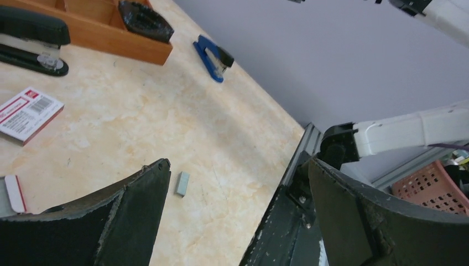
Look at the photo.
fingertip plane to the small white-and-red box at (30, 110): 103 mm
L/R of the small white-and-red box w.r.t. gripper: Left
